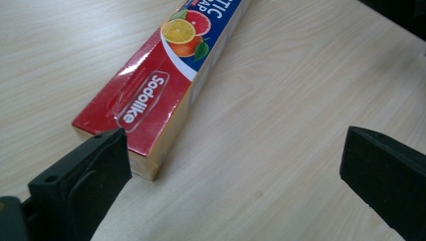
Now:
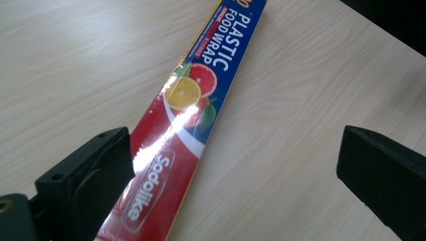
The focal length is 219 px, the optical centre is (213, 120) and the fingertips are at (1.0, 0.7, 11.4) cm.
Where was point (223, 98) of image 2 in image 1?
[216, 39]
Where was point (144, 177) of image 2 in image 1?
[139, 90]
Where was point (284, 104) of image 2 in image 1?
[276, 65]
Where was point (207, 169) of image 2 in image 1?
[200, 112]
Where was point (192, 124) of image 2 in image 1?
[186, 55]
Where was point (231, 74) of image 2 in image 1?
[224, 21]
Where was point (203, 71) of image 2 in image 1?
[198, 16]
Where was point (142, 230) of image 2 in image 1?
[135, 131]
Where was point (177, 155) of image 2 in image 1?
[171, 77]
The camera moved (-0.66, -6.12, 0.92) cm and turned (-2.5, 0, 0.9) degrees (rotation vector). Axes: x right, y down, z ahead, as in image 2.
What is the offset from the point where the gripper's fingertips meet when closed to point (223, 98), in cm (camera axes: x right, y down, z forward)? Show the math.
Same point in image 1: (216, 39)
Lens distortion: small
With the camera's turn undone = (216, 39) rotated by (2.5, 0, -0.9) degrees = (215, 28)
Disparity in y = 28 - 98 = -70 px
Pixels from centre = 28 - 120 = -92 px
Depth = (focal length * move down - pixels from centre * move ahead) / disparity = (219 * (-6.12) - (-92) * 0.92) / (-70) = (-1340.28 - (-84.64)) / (-70) = -1255.64 / (-70) = 17.9 cm
Right of the camera = (x - centre x) * depth / focal length = (223 - 213) * 17.9 / 219 = 0.8 cm
Down from the camera = (y - centre y) * depth / focal length = (98 - 120) * 17.9 / 219 = -1.8 cm
From the fingertips = (right, down, depth) - fingertips = (0.8, -1.8, 17.9) - (1.0, 0.7, 11.4) = (-0.2, -2.5, 6.5) cm
Between the fingers? no
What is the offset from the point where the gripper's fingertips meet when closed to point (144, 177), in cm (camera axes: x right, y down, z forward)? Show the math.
Same point in image 1: (139, 90)
Lens distortion: small
With the camera's turn undone = (139, 90) rotated by (2.5, 0, -0.9) degrees = (138, 81)
Disparity in y = 81 - 177 = -96 px
Pixels from centre = 81 - 120 = -39 px
Depth = (focal length * move down - pixels from centre * move ahead) / disparity = (219 * (-6.12) - (-39) * 0.92) / (-96) = (-1340.28 - (-35.88)) / (-96) = -1304.4 / (-96) = 13.6 cm
Right of the camera = (x - centre x) * depth / focal length = (144 - 213) * 13.6 / 219 = -4.3 cm
Down from the camera = (y - centre y) * depth / focal length = (177 - 120) * 13.6 / 219 = 3.5 cm
From the fingertips = (right, down, depth) - fingertips = (-4.3, 3.5, 13.6) - (1.0, 0.7, 11.4) = (-5.3, 2.8, 2.2) cm
Between the fingers? no
